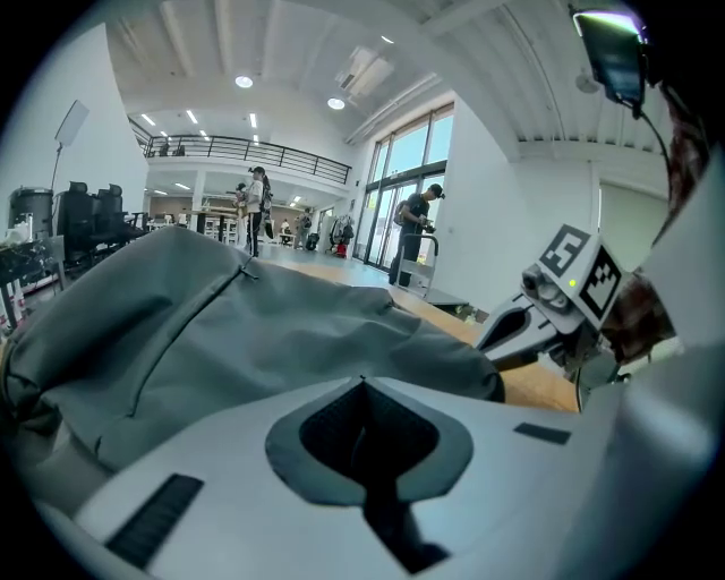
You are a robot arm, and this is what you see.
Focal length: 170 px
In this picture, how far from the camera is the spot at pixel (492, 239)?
~206.4 centimeters
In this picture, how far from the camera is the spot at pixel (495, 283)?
~204.4 centimeters
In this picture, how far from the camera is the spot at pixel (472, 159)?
~212.8 centimeters
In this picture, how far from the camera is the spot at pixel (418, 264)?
~187.7 centimeters
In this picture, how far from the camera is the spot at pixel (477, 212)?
~222.1 centimeters
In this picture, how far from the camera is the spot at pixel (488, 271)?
~213.1 centimeters
